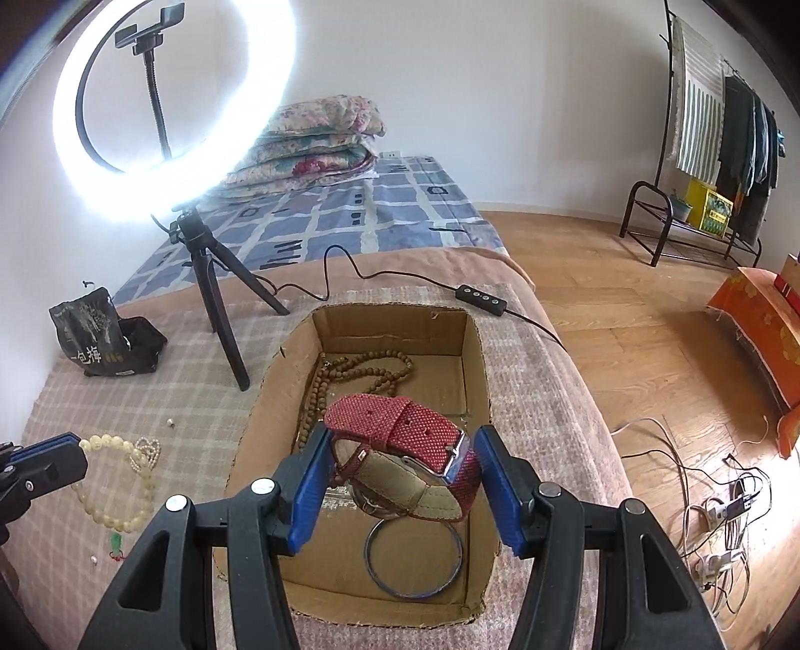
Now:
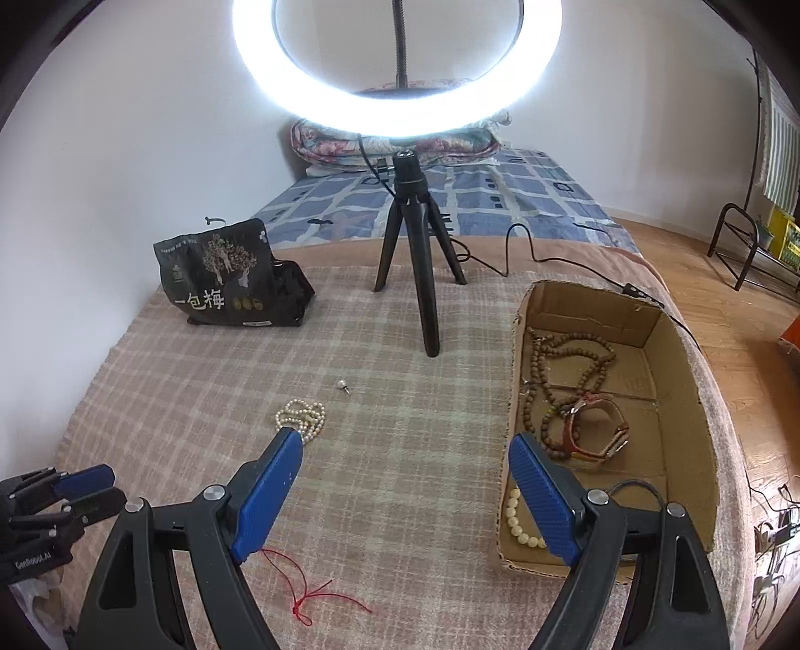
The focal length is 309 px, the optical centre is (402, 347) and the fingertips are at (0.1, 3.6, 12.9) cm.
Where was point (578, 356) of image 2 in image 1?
[369, 376]
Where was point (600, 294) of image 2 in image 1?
[387, 308]
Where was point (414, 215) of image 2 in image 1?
[202, 267]
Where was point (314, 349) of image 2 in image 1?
[159, 392]
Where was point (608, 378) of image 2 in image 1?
[400, 396]
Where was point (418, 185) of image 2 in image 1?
[202, 239]
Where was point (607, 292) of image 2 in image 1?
[394, 305]
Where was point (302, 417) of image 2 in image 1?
[144, 452]
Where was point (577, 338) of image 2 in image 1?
[373, 357]
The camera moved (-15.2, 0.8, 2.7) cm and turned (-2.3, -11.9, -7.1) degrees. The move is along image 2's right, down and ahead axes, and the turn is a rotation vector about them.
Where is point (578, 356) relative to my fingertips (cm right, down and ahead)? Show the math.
Match in image 1: (369, 376)
Lens distortion: too large to triangulate
Estimated depth ≈ 28.0 cm
Right of the camera ≈ 18.1 cm
Down from the camera ≈ 1.0 cm
From the fingertips = (right, down, depth) - fingertips = (18.1, 1.0, 28.0) - (0.1, 3.6, 12.9) = (18.0, -2.6, 15.1) cm
Between the fingers? no
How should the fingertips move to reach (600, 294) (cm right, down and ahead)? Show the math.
Match in image 1: (387, 308)
Lens distortion: too large to triangulate
Estimated depth ≈ 26.8 cm
Right of the camera ≈ 20.5 cm
Down from the camera ≈ -5.5 cm
From the fingertips = (right, down, depth) - fingertips = (20.5, -5.5, 26.8) - (0.1, 3.6, 12.9) = (20.4, -9.1, 13.9) cm
Between the fingers? no
